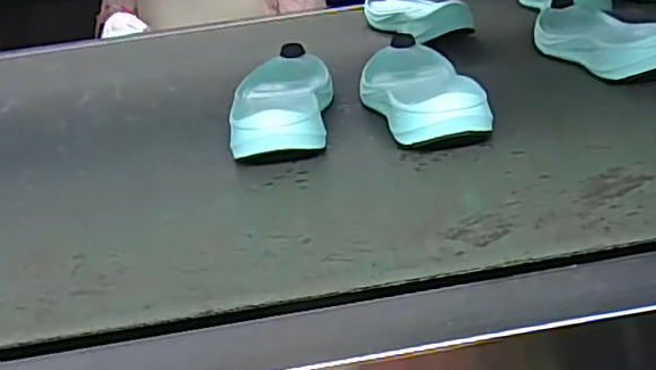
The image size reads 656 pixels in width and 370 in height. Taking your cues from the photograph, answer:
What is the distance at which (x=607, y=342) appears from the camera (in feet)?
2.198

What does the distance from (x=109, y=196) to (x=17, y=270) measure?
9.8 centimetres

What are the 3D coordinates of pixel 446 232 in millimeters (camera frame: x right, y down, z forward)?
(68, 28, 376)

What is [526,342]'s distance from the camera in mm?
687

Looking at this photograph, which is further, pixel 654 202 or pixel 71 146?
pixel 71 146

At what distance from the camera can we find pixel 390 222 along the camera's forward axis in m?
0.395

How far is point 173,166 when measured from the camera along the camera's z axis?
0.515 meters

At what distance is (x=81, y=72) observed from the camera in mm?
811

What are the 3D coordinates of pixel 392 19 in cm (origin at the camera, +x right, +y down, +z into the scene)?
(8.0, -20.5, 81.1)

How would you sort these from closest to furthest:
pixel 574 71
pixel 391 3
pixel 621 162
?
pixel 621 162, pixel 574 71, pixel 391 3

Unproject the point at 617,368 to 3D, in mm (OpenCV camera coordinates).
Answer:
(298, 188, 671)

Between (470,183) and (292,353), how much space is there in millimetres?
198

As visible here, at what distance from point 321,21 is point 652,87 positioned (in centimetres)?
51.0

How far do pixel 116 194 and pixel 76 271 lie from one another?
0.102 meters

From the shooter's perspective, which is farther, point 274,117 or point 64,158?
point 64,158

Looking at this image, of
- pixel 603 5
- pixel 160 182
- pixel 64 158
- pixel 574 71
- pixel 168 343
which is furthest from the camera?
pixel 603 5

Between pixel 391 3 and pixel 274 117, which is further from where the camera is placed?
pixel 391 3

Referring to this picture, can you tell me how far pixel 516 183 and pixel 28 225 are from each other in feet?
1.083

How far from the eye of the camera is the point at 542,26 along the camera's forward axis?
0.697 m

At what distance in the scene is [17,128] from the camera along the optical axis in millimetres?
647

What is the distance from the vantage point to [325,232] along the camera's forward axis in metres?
0.394

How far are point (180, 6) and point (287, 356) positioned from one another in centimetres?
119.6

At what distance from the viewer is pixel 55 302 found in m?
0.356
